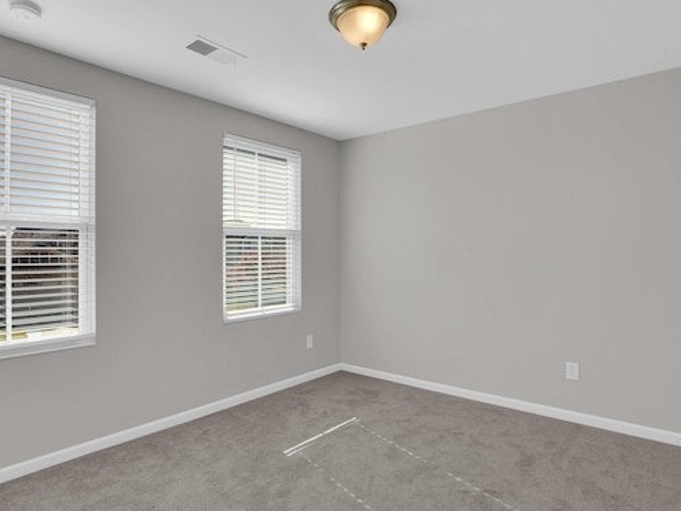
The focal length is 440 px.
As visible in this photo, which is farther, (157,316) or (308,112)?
(308,112)

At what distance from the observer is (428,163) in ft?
14.0

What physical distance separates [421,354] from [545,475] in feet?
5.75

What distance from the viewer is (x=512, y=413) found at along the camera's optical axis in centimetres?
367

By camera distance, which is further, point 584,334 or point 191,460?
point 584,334

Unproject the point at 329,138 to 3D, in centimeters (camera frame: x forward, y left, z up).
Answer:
(479, 13, 128)

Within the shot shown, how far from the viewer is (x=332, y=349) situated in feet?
15.9

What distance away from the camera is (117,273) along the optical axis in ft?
9.54

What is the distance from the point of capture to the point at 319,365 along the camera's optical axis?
4660mm

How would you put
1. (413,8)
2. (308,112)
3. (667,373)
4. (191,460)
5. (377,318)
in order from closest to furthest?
(413,8), (191,460), (667,373), (308,112), (377,318)

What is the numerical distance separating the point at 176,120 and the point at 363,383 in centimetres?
298

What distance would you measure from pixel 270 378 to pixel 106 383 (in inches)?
61.2

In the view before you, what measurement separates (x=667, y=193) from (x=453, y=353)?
203cm

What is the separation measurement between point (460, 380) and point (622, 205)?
1.94 metres

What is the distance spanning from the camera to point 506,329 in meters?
3.86

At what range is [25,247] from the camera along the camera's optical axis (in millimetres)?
2488

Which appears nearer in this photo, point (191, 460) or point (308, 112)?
point (191, 460)

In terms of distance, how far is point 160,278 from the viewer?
3167mm

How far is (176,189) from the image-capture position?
3.28m

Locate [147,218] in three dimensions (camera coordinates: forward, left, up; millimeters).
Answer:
(3092, 1414, 272)

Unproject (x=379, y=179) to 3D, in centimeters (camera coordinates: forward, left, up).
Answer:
(461, -39, 79)

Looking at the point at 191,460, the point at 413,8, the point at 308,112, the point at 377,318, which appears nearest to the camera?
the point at 413,8

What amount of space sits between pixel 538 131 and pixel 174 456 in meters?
3.66
